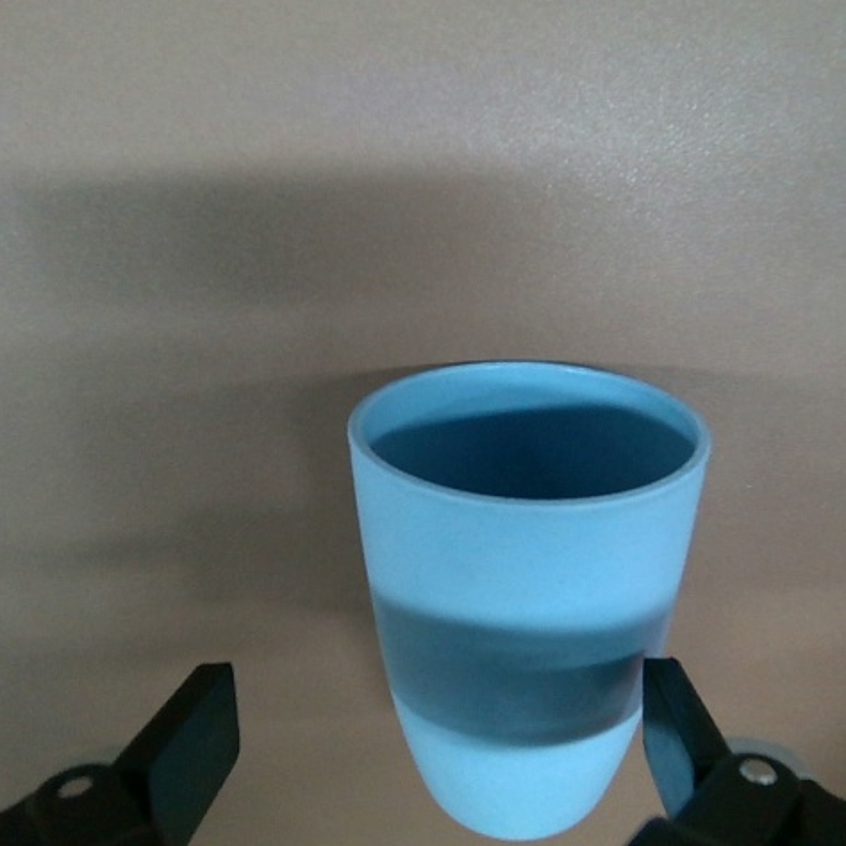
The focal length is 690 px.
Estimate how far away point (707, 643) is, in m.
0.214
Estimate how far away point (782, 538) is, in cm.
20.3
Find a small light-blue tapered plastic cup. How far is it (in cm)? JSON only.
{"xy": [527, 588], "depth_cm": 13.3}
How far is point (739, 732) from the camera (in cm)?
22.5
